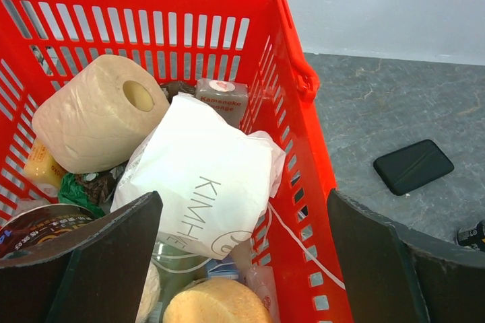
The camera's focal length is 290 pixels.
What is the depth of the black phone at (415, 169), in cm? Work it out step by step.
Real size ≈ 7.5 cm
Edges: (405, 147), (422, 185)
Size in pixels = √((422 − 405)² + (185 − 147)²) = 42 px
Distance from the camera = focal length × real size ÷ size in pixels = 290 × 7.5 ÷ 42 = 51.8 cm
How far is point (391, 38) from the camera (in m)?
0.658
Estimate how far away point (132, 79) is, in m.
0.335
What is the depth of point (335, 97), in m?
0.590
